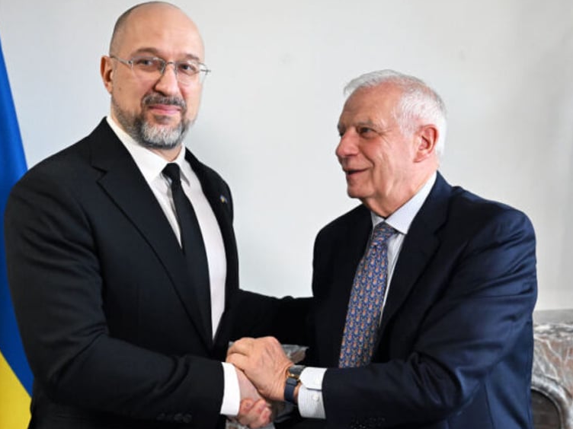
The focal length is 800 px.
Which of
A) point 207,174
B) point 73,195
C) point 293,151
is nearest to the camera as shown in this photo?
point 73,195

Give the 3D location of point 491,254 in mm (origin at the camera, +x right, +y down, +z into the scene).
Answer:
(491, 96, 1917)

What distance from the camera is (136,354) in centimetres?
182

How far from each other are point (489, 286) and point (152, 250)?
810mm

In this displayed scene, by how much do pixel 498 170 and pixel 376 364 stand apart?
2.22m

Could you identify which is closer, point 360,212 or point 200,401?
point 200,401

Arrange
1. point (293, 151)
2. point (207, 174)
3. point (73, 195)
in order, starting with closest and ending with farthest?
point (73, 195) < point (207, 174) < point (293, 151)

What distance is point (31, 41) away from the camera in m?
3.13

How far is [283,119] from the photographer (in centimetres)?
352

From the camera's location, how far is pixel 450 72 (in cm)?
378

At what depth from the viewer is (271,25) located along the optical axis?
3.46m

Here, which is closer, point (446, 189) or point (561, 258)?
point (446, 189)

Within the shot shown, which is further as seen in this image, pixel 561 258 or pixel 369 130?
pixel 561 258

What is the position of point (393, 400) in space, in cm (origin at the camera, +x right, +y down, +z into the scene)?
(25, 43, 185)

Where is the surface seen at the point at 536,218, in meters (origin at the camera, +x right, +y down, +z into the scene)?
(1.24, 0.02, 3.96)

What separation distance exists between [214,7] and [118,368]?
1997 millimetres

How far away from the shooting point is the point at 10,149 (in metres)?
2.70

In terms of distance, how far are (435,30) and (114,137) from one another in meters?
2.15

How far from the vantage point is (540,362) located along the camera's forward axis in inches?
143

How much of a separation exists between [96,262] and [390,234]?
761 mm

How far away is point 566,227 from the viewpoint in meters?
4.00

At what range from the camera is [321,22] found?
11.6ft

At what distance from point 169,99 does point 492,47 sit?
226 cm
